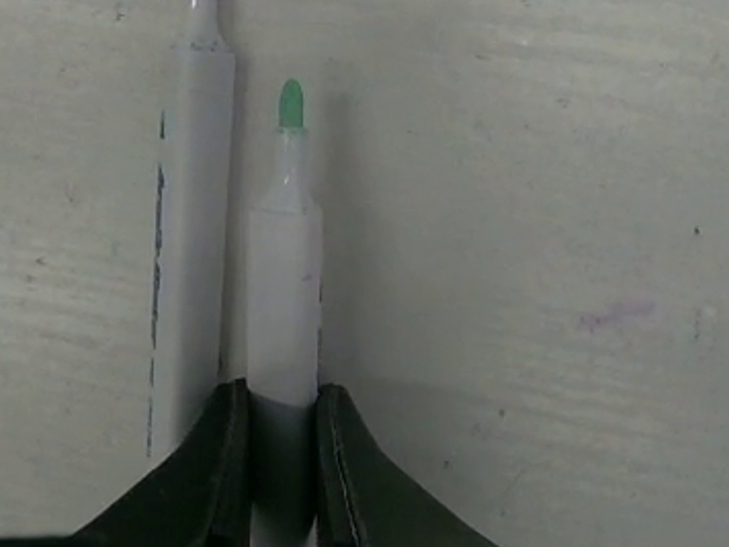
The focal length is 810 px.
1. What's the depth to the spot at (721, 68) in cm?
Roughly 13.8 centimetres.
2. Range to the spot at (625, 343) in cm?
About 14.9 centimetres.
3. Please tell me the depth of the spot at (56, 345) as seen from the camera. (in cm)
It's 15.1 centimetres away.
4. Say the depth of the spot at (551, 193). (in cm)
14.3 centimetres.
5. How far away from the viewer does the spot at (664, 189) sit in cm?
Somewhere near 14.2 centimetres.
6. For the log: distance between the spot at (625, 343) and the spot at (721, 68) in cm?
4.9 centimetres or so.
